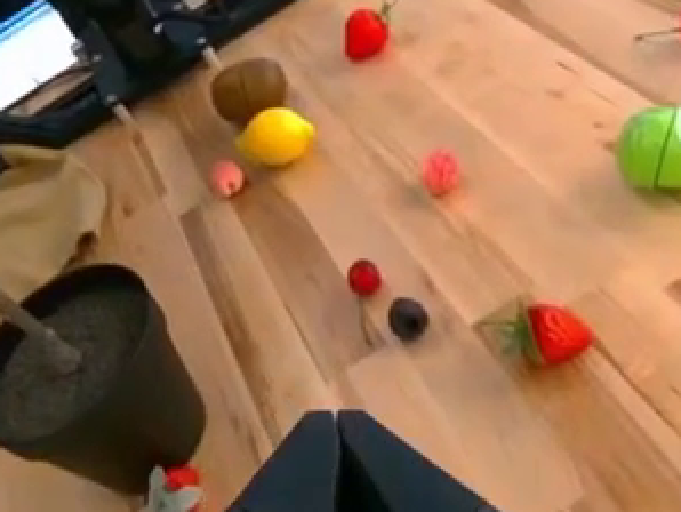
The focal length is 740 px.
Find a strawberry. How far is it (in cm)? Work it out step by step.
Pixel: (549, 332)
Endpoints: (522, 307), (572, 357)
Apparent size = √((572 − 522)² + (357 − 307)²) = 71 px
Physical size ≈ 3.4 cm
Depth = focal length × physical size ÷ apparent size = 740 × 3.4 ÷ 71 = 35.4 cm
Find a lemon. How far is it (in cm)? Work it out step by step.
Pixel: (275, 140)
Endpoints: (252, 122), (303, 156)
Apparent size = √((303 − 252)² + (156 − 122)²) = 61 px
Physical size ≈ 4.7 cm
Depth = focal length × physical size ÷ apparent size = 740 × 4.7 ÷ 61 = 57.0 cm
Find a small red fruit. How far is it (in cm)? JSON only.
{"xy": [362, 275], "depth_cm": 45.9}
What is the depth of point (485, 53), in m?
0.563
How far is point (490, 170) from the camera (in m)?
0.485
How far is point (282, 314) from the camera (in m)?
0.486
